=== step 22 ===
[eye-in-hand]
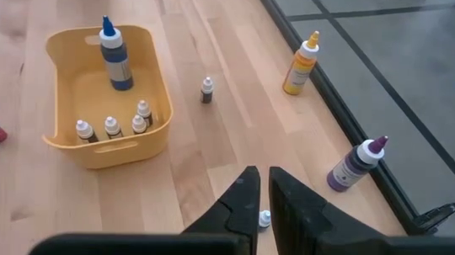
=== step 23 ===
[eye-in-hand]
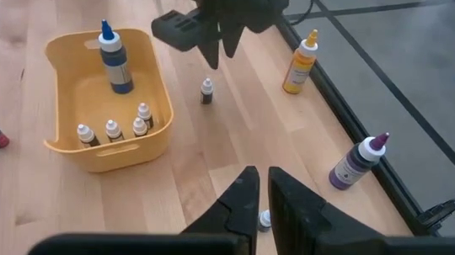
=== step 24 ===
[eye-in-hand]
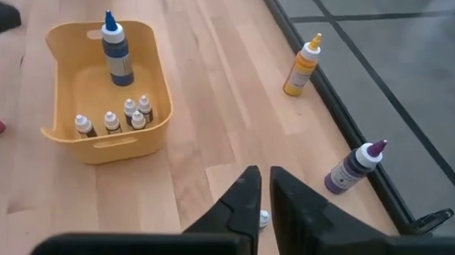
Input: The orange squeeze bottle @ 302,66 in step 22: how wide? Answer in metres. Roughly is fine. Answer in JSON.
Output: {"value_m": 0.04}
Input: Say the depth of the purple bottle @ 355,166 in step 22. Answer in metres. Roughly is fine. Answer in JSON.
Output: {"value_m": 0.34}
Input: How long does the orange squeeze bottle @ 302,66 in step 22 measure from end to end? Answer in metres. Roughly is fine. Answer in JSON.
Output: {"value_m": 0.11}
